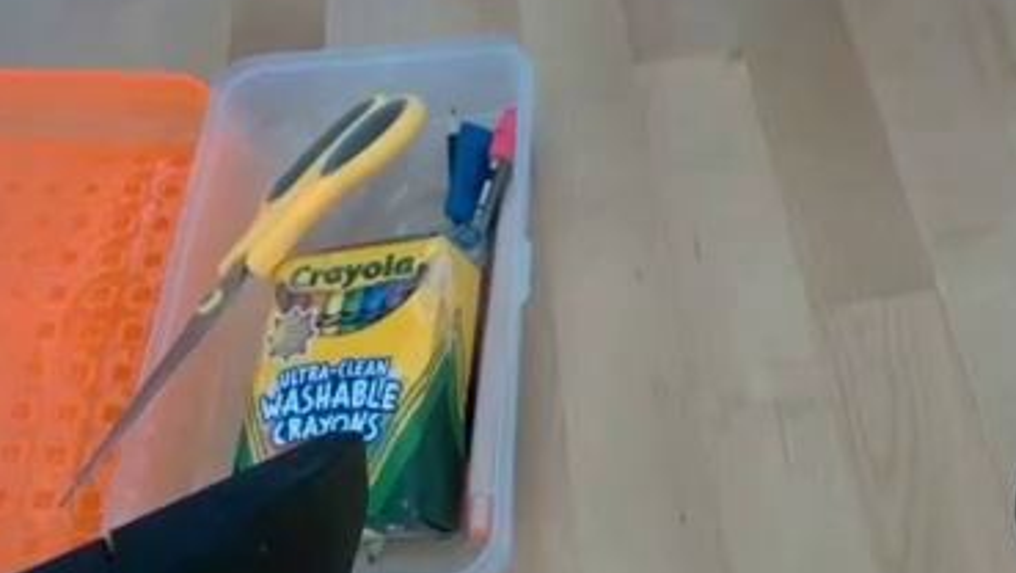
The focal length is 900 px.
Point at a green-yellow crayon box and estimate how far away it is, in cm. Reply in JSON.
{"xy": [362, 376], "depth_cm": 29.1}
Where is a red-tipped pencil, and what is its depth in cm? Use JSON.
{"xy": [502, 136], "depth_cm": 35.4}
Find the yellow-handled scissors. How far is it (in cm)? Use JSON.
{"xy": [290, 196], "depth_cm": 34.4}
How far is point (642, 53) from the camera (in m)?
0.39
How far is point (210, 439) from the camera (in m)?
0.33
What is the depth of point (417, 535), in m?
0.29
